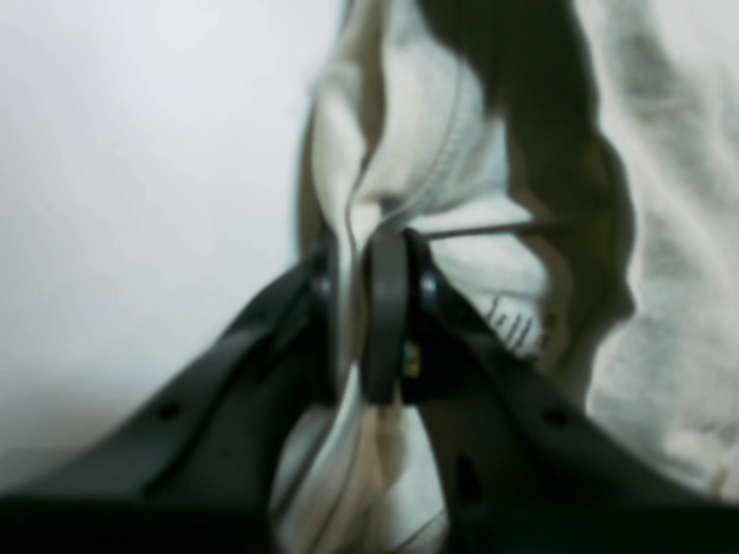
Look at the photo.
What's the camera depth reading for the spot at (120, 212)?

9.1 centimeters.

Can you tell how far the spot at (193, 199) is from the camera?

9.7 centimeters.

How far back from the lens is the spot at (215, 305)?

10.3 centimeters.

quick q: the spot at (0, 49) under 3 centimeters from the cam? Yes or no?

No.

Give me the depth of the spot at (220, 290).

10.3 centimeters.

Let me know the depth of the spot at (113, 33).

8.6 centimeters.

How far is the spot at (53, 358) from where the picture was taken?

9.0 centimeters.

